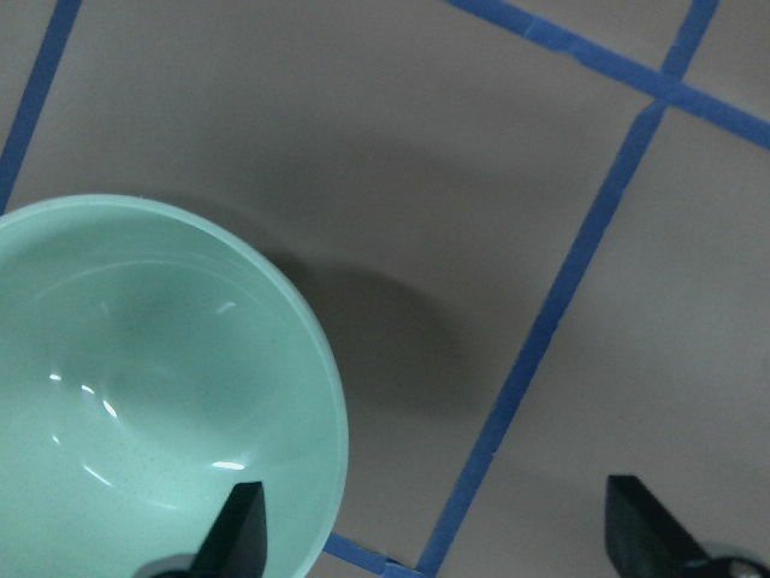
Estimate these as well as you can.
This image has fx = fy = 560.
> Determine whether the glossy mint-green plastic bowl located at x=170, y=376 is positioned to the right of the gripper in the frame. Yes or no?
no
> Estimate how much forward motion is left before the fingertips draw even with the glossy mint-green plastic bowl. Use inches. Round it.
roughly 3 inches
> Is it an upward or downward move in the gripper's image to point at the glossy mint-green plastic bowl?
up
